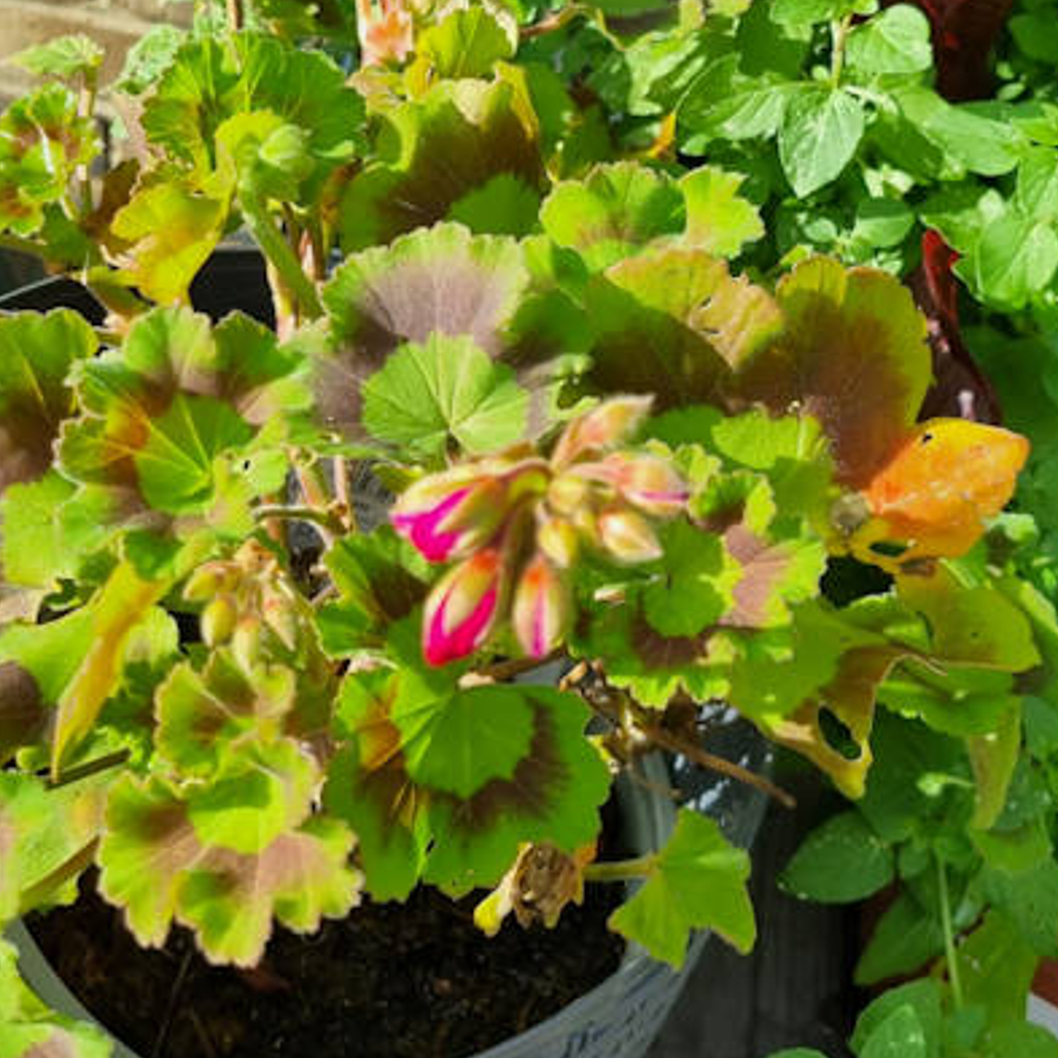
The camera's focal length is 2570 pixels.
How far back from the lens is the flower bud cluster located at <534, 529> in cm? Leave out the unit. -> 64.0
